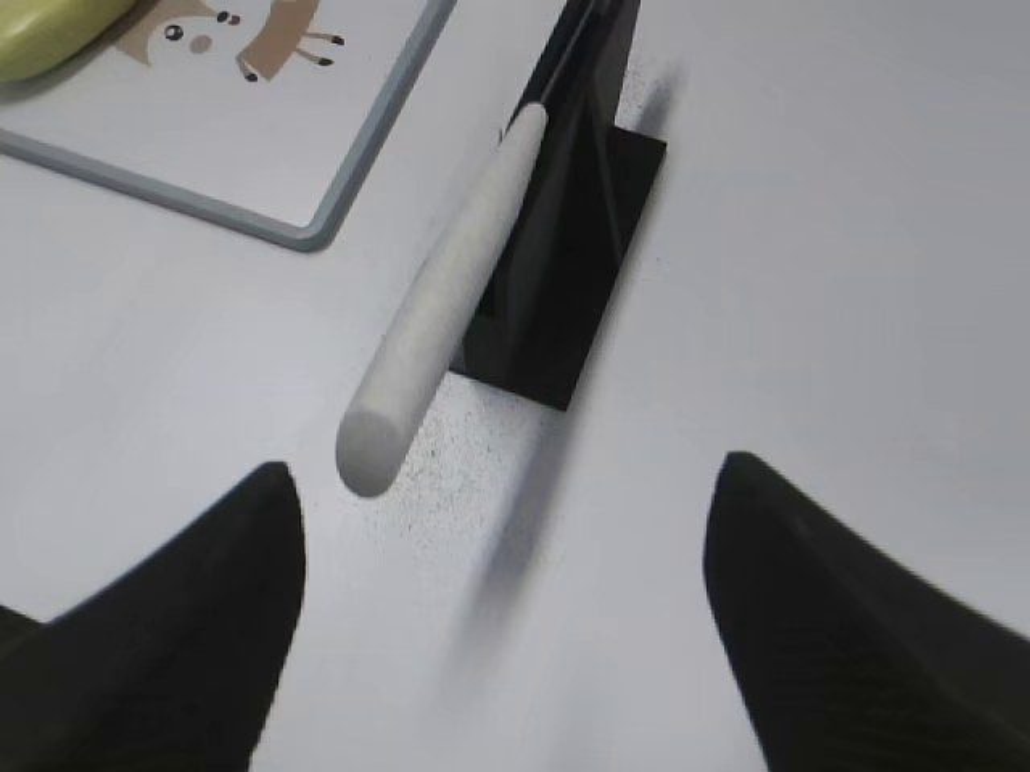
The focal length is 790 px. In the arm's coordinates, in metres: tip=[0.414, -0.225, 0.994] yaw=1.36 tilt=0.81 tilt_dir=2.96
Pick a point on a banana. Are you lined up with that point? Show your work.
Banana: pixel (44, 32)
Going straight down, the gripper lands at: (520, 618)
Error right in the picture ≈ -0.231 m
Error up in the picture ≈ 0.279 m
Picture right, in the arm's axes = (cos(yaw), sin(yaw)) = (cos(1.36), sin(1.36)) = (0.209, 0.978)
Picture up, in the arm's axes = (-sin(yaw), cos(yaw)) = (-0.978, 0.209)
Move = error right × picture right + error up × picture up = -0.231 × (0.209, 0.978) + 0.279 × (-0.978, 0.209) = (-0.321, -0.168) m
Target = tip + move = (0.414, -0.225) + (-0.321, -0.168) = (0.093, -0.393) m
Length of the move = √((-0.321)² + (-0.168)²) = 0.362 m
Lined up (within 0.02 m)? 0.362 ≥ 0.02, so no
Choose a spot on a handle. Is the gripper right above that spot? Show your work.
Handle: pixel (388, 409)
Going straight down, the gripper lands at: (520, 618)
Error right in the picture ≈ -0.031 m
Error up in the picture ≈ 0.041 m
Picture right, in the arm's axes = (cos(yaw), sin(yaw)) = (cos(1.36), sin(1.36)) = (0.209, 0.978)
Picture up, in the arm's axes = (-sin(yaw), cos(yaw)) = (-0.978, 0.209)
Move = error right × picture right + error up × picture up = -0.031 × (0.209, 0.978) + 0.041 × (-0.978, 0.209) = (-0.047, -0.022) m
Target = tip + move = (0.414, -0.225) + (-0.047, -0.022) = (0.367, -0.247) m
Length of the move = √((-0.047)² + (-0.022)²) = 0.052 m
Lined up (within 0.02 m)? 0.052 ≥ 0.02, so no
